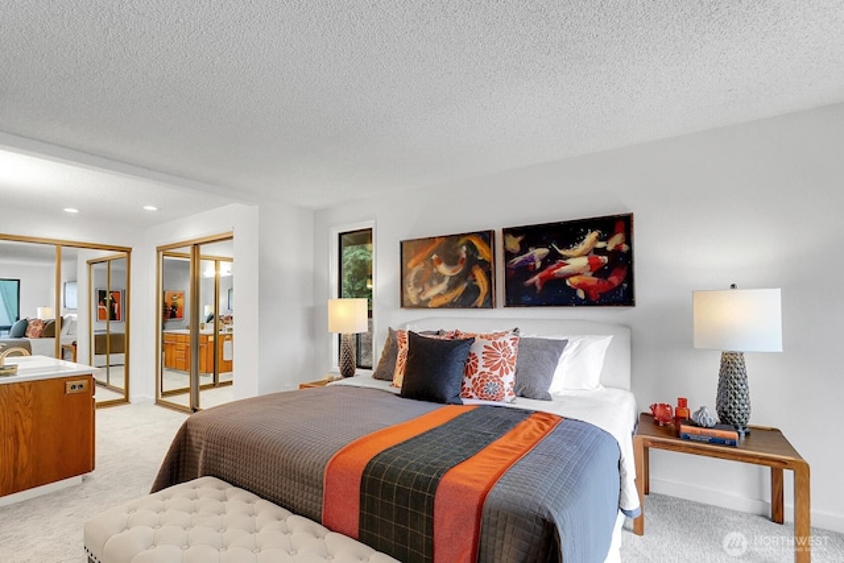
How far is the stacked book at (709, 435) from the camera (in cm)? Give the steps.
Opposite edges: (678, 430), (739, 437)
True size ≈ 32.1 cm
Apparent size = sqrt((739 - 678)^2 + (437 - 430)^2) = 61 px
Focal length ≈ 400 px
Depth = focal length * true size / apparent size = 400 * 32.1 / 61 = 210.5 cm
